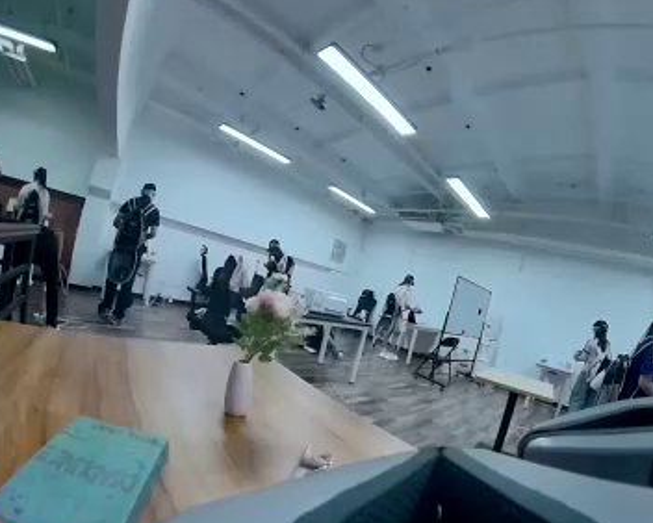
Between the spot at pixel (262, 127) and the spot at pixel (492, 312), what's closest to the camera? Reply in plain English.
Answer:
The spot at pixel (492, 312) sits closer.
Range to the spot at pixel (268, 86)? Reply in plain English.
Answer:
I'd say 385 centimeters.
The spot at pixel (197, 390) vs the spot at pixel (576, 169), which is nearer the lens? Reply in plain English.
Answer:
The spot at pixel (197, 390) is nearer.
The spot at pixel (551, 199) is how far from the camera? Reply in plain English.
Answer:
Roughly 366 centimeters.
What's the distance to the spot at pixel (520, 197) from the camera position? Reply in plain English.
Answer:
The camera is 410 centimeters from the spot at pixel (520, 197).
